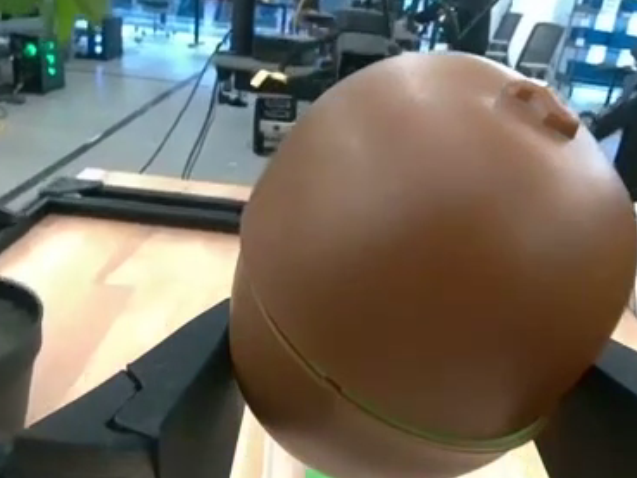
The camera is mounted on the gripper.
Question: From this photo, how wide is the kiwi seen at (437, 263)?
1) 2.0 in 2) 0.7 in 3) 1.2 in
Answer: 1

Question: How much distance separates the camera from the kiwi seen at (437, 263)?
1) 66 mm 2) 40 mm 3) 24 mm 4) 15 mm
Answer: 1

